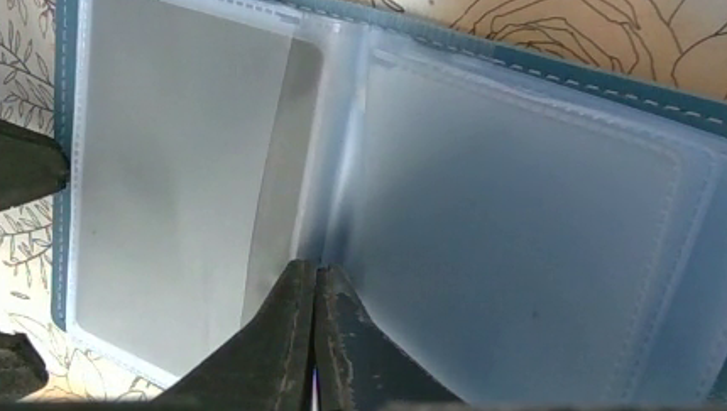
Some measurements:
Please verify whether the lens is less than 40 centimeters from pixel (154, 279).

yes

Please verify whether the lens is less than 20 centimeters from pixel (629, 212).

yes

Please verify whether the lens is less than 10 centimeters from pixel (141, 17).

no

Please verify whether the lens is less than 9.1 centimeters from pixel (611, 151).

no

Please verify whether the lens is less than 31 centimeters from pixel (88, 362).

yes

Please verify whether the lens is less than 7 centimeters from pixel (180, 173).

no

